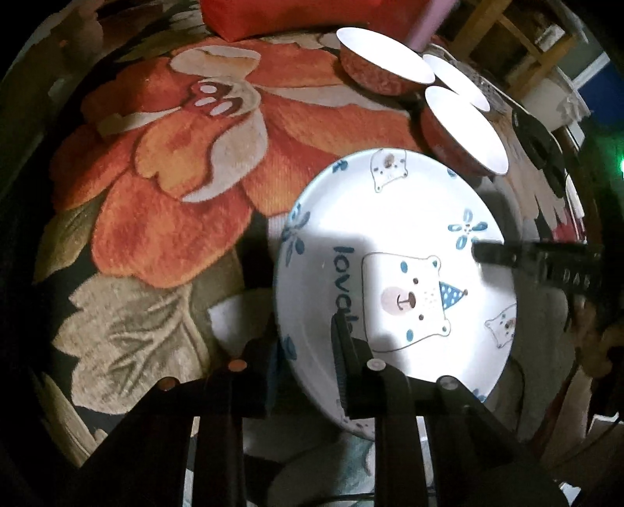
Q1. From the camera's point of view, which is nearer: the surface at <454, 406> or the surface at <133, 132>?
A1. The surface at <454, 406> is in front.

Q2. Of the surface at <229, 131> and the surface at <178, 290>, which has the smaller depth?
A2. The surface at <178, 290> sits closer.

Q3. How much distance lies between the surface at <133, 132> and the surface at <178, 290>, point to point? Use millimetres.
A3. Around 151 mm, point to point.

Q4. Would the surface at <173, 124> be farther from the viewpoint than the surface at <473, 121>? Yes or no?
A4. No.

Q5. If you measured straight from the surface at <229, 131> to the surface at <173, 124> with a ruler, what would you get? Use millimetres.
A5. Roughly 53 mm.

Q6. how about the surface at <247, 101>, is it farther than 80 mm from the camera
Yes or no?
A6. Yes.

